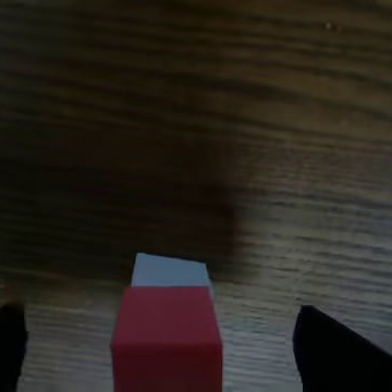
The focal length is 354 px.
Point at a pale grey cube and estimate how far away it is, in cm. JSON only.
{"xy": [171, 270], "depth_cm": 12.1}
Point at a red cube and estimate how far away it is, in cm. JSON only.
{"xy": [168, 340], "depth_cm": 8.0}
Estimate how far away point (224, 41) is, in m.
0.12
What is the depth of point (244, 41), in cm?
11.5
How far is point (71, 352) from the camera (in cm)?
13.9
